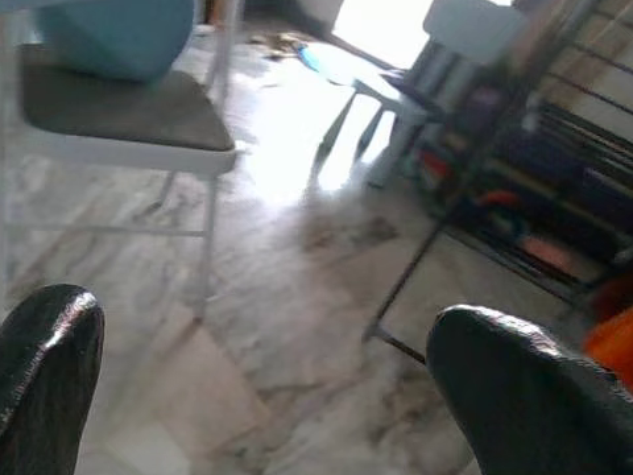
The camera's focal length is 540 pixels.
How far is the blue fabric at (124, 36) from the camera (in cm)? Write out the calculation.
True span ≈ 23.7 cm
Edge pixels: (57, 54), (192, 19)
Span in the image = √((192 - 57)² + (54 - 19)²) = 139 px
Depth = focal length × true span / span in the image = 540 × 23.7 / 139 = 92.1 cm
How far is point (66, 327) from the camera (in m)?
0.083
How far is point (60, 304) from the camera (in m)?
0.089
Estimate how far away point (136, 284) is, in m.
1.145
